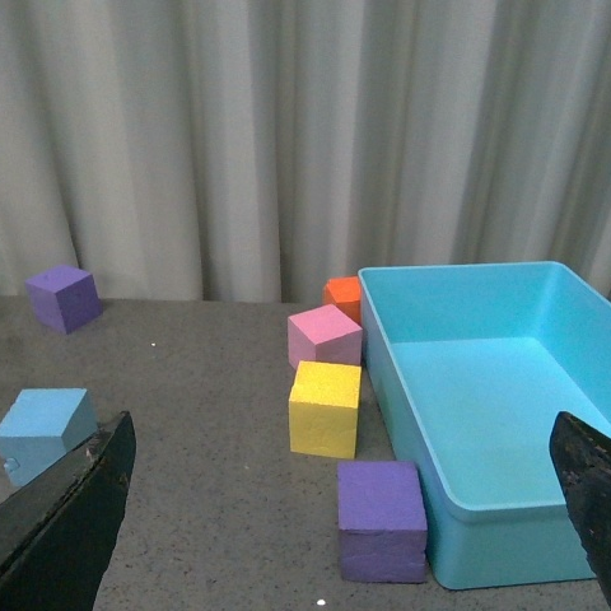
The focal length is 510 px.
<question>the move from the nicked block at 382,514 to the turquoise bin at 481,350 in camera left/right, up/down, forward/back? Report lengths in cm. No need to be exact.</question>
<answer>Right 16 cm / up 9 cm / forward 26 cm</answer>
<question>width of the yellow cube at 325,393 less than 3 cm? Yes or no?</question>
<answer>No</answer>
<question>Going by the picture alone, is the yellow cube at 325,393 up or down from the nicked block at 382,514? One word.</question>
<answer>Up</answer>
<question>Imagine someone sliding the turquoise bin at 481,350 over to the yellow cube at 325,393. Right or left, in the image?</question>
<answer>Left</answer>
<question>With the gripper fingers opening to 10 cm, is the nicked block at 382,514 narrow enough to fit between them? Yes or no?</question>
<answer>Yes</answer>
